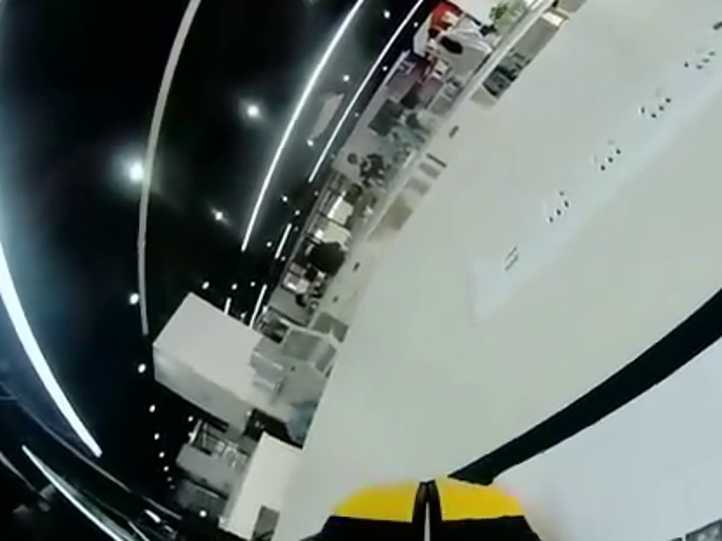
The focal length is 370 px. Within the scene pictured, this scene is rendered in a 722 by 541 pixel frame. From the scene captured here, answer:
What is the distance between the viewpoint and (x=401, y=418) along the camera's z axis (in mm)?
216

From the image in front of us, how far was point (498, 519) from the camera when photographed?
0.229 feet

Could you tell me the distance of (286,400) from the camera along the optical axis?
3.82 metres

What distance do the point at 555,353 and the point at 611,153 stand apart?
11.0cm

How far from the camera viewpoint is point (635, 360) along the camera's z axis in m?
0.08

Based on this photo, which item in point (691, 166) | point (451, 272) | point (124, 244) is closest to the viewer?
point (691, 166)

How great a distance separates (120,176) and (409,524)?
3.38 metres

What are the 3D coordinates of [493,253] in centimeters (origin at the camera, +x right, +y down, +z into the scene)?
(8.4, -1.3, 22.6)

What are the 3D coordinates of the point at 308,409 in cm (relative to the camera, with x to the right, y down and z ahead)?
(-59.9, 148.2, 376.5)

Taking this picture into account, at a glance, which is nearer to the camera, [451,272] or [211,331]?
[451,272]

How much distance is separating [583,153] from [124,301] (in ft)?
14.14

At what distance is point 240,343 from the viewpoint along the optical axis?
438.1cm

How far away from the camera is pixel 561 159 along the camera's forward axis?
20.2 cm

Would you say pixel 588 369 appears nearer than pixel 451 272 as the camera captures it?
Yes

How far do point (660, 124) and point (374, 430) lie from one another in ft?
0.86

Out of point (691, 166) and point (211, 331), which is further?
point (211, 331)

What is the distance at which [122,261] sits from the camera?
316.8 centimetres

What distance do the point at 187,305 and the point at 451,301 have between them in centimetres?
502.5

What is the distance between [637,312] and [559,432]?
4.4cm

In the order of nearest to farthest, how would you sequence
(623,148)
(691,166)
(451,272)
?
(691,166), (623,148), (451,272)

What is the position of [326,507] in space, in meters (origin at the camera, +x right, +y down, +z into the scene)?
(-0.035, 0.189, 0.253)

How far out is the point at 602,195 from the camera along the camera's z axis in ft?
0.45

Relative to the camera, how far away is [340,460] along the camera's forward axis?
29.0 centimetres
